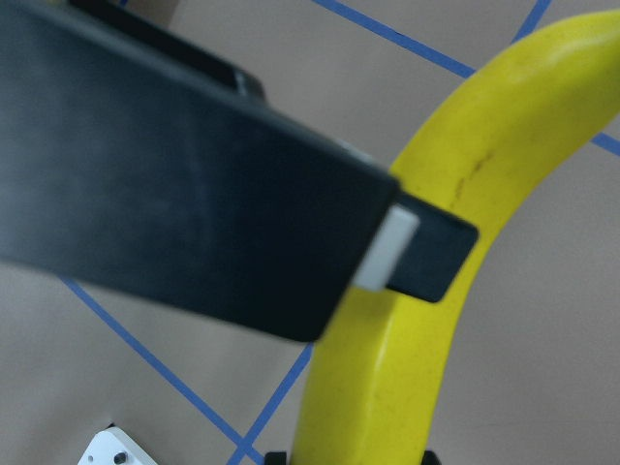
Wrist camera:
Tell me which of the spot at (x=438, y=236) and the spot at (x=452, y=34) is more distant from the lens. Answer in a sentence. The spot at (x=452, y=34) is the farther one.
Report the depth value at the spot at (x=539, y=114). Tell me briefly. Close to 10 cm.
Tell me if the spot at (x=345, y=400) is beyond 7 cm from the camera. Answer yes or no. Yes.
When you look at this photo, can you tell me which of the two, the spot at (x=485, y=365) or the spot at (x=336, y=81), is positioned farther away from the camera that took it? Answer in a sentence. The spot at (x=336, y=81) is the farther one.
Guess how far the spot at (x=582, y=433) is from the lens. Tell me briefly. Somewhere near 34 cm.
